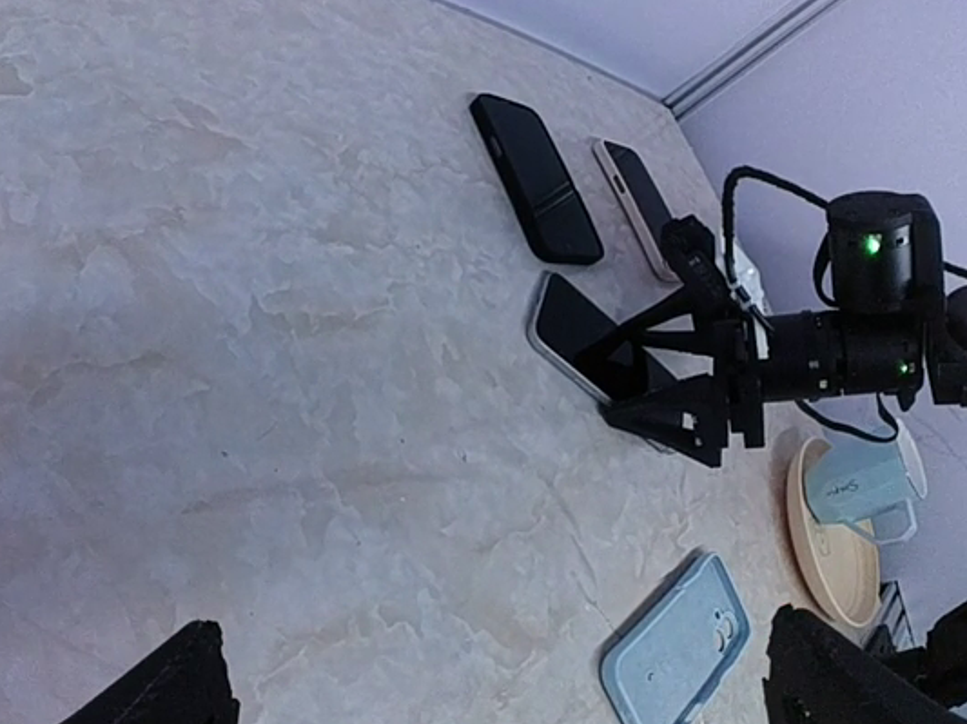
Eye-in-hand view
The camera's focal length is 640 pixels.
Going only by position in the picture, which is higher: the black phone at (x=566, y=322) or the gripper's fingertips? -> the black phone at (x=566, y=322)
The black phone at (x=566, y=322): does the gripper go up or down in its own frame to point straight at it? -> down
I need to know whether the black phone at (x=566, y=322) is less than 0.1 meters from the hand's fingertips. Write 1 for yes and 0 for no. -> 0
